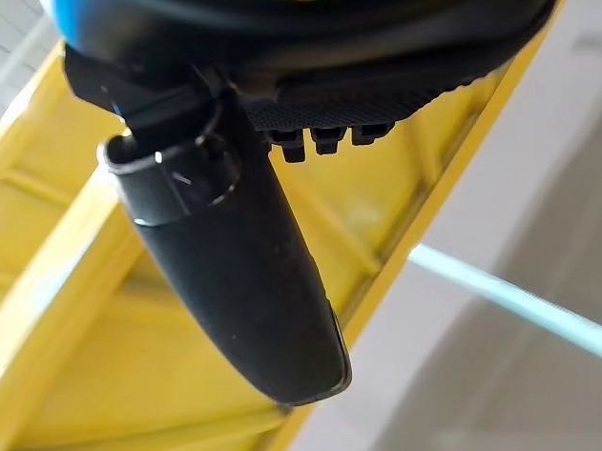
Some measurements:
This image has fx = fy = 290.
- How far is pixel (x=121, y=139) from where the picture was taken?
- 0.06m
- Not the pixel distance, the real one: how far is pixel (x=311, y=383) from pixel (x=121, y=139)?
- 0.08m
- the depth at pixel (x=311, y=383)?
- 0.08m
- Compute the depth of pixel (x=185, y=288) in camera coordinates.
- 0.07m
- Range to pixel (x=107, y=264)?
- 0.10m
- Looking at this photo, what's the depth of pixel (x=255, y=322)?
- 0.07m
- Which sits closer to the camera, pixel (x=14, y=374) or pixel (x=182, y=43), in this frame?
- pixel (x=182, y=43)
